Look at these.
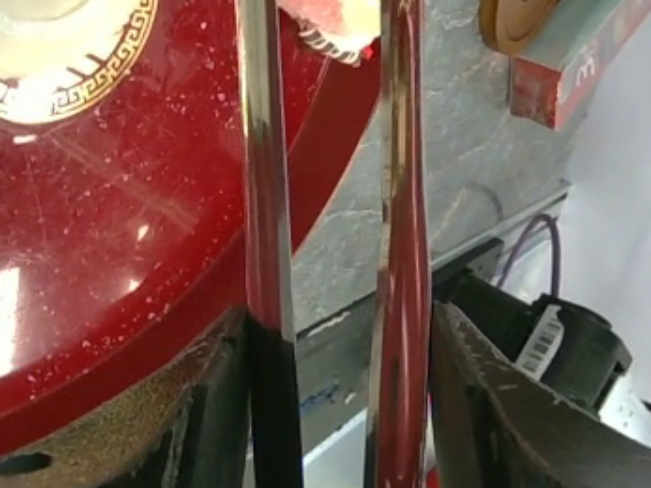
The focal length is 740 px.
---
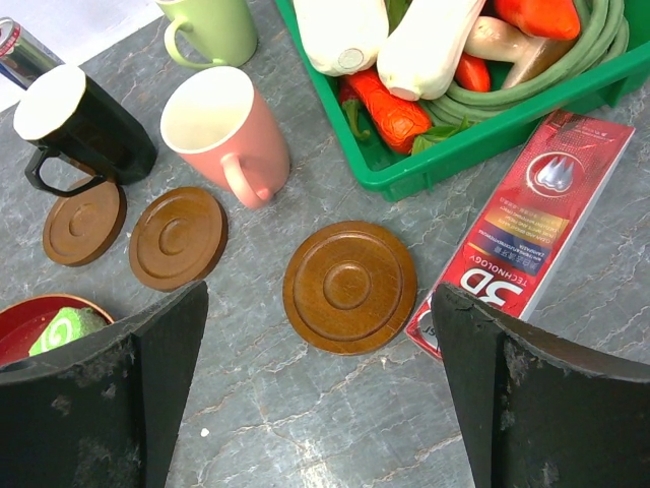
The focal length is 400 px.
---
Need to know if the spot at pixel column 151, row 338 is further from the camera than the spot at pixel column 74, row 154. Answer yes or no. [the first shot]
Yes
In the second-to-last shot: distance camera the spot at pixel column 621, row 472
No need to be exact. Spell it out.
Four centimetres
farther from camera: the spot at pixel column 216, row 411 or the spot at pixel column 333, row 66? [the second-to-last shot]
The spot at pixel column 333, row 66
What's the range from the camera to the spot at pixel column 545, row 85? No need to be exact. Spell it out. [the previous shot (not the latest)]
Forty-nine centimetres
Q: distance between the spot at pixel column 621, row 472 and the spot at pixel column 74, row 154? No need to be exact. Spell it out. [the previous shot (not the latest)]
Twenty-one centimetres
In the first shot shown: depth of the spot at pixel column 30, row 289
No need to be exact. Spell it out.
Twenty-four centimetres
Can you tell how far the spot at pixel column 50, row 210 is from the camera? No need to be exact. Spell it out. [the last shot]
Forty-eight centimetres
